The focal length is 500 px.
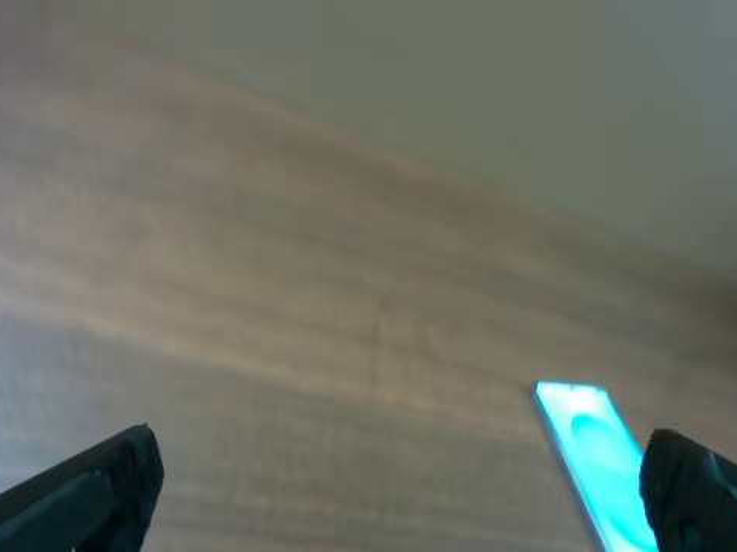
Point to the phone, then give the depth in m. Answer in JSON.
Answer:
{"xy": [601, 468], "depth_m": 0.309}

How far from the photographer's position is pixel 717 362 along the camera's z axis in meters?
0.492

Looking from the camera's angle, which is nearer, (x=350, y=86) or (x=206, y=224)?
(x=206, y=224)

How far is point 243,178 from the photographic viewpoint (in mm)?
432

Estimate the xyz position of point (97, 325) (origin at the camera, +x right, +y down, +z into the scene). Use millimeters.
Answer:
(-142, 26, 273)

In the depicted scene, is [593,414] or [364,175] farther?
[364,175]

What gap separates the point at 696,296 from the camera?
60.2 centimetres

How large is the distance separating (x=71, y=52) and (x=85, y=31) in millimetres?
55

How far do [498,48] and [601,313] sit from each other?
299mm

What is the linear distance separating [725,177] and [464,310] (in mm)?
460

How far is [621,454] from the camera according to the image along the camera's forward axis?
0.323 m

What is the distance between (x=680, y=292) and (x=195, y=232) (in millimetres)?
569

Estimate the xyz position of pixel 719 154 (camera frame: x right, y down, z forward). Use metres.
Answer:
(0.439, -0.153, 0.585)

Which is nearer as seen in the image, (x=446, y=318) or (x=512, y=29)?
(x=446, y=318)

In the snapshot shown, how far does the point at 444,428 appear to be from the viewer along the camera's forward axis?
300 millimetres

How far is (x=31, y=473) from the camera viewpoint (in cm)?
21.0

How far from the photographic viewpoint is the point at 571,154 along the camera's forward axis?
1.942ft

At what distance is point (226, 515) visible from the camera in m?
0.222
